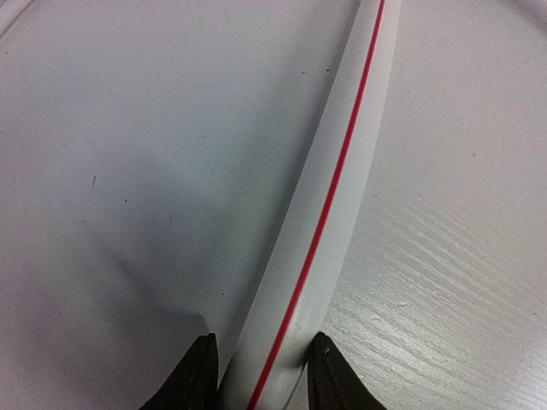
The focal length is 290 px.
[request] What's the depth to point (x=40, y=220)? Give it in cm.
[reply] 12 cm
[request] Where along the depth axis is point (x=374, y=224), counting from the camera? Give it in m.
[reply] 0.10 m
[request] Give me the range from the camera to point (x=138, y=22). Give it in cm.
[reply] 15 cm
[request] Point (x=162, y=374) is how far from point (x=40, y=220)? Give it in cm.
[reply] 10 cm
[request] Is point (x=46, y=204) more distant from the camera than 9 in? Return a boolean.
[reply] false
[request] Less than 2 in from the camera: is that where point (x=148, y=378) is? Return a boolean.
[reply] false
